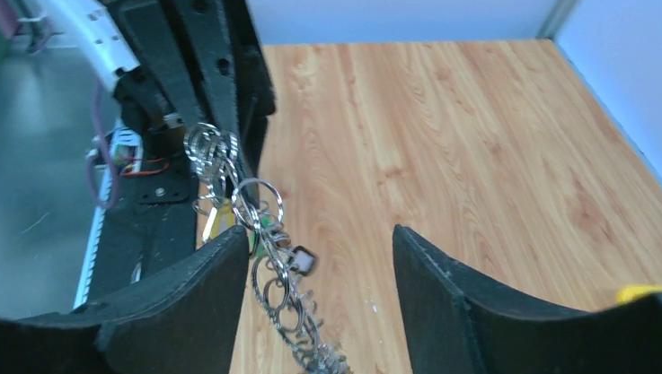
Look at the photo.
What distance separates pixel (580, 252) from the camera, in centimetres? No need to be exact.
The depth of pixel (580, 252) is 53 cm.
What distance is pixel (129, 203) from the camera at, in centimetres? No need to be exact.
From the viewpoint of this photo, pixel (129, 203) is 51 cm away.
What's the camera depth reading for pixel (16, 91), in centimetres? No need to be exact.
In this image, the depth of pixel (16, 91) is roughly 61 cm.
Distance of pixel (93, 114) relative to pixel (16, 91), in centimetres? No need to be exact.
The distance separating pixel (16, 91) and pixel (93, 114) is roughly 16 cm.
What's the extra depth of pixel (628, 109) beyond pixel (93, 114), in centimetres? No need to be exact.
From the viewpoint, pixel (628, 109) is farther than pixel (93, 114) by approximately 11 cm.
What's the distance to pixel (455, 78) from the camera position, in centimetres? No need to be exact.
From the lens, pixel (455, 78) is about 72 cm away.
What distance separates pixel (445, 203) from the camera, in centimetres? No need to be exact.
Pixel (445, 203) appears at a camera distance of 56 cm.
